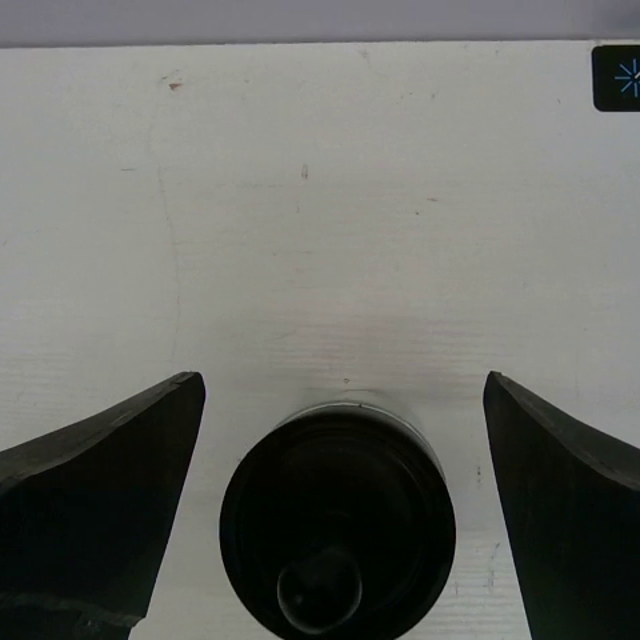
Measured from the camera, the jar is 127 mm away.
